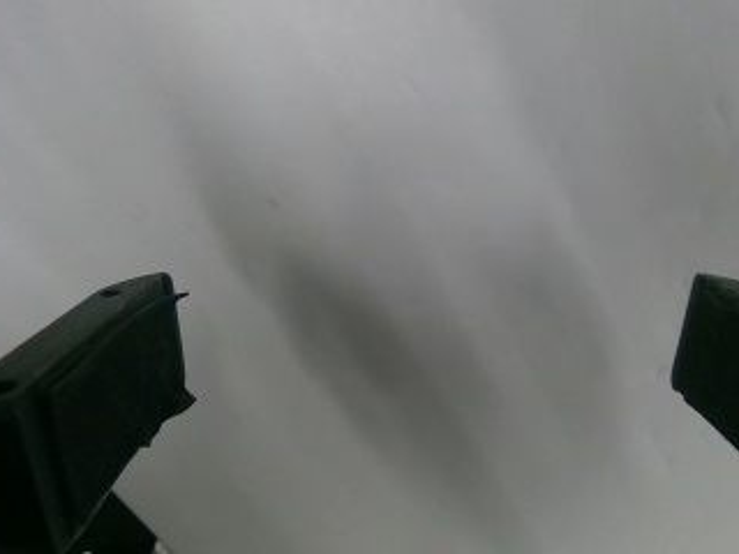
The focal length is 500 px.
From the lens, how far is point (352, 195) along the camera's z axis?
0.115m

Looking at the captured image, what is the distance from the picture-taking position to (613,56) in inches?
4.04

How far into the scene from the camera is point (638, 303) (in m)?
0.120

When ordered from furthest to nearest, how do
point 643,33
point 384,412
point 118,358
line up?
point 384,412 → point 643,33 → point 118,358

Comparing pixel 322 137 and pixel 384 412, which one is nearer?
pixel 322 137

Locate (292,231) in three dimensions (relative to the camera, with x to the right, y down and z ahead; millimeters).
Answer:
(-18, -11, 118)

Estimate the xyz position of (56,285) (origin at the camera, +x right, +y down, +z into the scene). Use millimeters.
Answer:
(-77, 2, 125)

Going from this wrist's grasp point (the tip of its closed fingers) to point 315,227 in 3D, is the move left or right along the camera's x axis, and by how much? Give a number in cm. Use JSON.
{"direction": "left", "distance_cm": 2.5}

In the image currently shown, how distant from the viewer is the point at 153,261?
0.122 metres

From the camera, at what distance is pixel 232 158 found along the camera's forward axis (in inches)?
4.46

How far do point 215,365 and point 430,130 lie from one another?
0.260 feet

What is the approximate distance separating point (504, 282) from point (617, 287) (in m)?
0.027

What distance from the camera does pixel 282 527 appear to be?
0.482 ft

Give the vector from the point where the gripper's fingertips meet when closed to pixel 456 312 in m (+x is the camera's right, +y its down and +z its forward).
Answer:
(0.009, 0.002, 0.011)

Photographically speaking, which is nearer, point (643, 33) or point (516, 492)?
point (643, 33)

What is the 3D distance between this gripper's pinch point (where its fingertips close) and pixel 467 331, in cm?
1.9

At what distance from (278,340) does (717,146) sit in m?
0.111

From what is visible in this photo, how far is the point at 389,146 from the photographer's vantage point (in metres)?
0.111

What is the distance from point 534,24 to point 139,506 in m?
0.162

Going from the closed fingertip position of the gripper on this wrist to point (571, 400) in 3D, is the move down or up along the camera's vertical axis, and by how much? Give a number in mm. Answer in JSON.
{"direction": "down", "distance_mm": 26}

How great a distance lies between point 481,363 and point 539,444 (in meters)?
0.030

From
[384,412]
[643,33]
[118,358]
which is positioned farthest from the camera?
[384,412]

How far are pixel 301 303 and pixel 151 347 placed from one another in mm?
47

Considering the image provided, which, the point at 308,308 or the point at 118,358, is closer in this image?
the point at 118,358

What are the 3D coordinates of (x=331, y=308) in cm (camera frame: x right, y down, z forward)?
(-0.9, 0.8, 12.4)

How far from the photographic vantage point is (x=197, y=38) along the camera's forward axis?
0.106 meters

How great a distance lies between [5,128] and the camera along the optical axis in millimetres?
113
